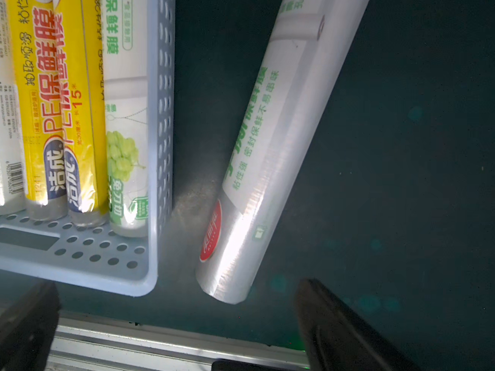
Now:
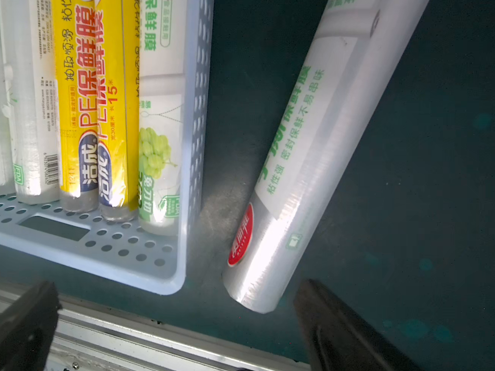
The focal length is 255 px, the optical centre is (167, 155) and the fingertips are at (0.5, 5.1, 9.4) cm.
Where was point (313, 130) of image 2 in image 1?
[271, 127]
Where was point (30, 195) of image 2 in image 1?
out of view
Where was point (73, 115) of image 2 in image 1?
[36, 121]
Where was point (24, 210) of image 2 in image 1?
out of view
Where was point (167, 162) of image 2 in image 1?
[136, 165]
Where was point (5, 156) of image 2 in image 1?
out of view
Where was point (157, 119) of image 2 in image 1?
[124, 122]
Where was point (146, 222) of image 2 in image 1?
[117, 225]
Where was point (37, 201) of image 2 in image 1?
[1, 212]
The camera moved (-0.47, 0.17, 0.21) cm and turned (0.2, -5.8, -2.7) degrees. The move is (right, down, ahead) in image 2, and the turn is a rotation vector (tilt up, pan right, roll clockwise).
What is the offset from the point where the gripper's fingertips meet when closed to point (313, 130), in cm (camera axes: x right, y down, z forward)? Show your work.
In image 1: (271, 127)
Lens distortion: small
With the camera's turn undone = (271, 127) rotated by (-0.2, 5.8, 2.7) degrees = (304, 132)
Parallax in x = 304 - 313 = -9 px, too small to triangulate
Depth ~ 15.9 cm
Right of the camera ~ 9.0 cm
Down from the camera ~ -1.4 cm
From the fingertips = (right, down, depth) - fingertips = (9.0, -1.4, 15.9) - (0.5, 5.1, 9.4) = (8.5, -6.5, 6.5) cm
Is that point where the fingertips would close? no
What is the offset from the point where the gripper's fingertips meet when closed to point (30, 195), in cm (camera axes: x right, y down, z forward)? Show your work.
In image 1: out of view, so can't triangulate
Depth ~ 23.9 cm
Right of the camera ~ -13.0 cm
Down from the camera ~ 3.5 cm
From the fingertips = (right, down, depth) - fingertips = (-13.0, 3.5, 23.9) - (0.5, 5.1, 9.4) = (-13.5, -1.6, 14.5) cm
Is that point where the fingertips would close? no
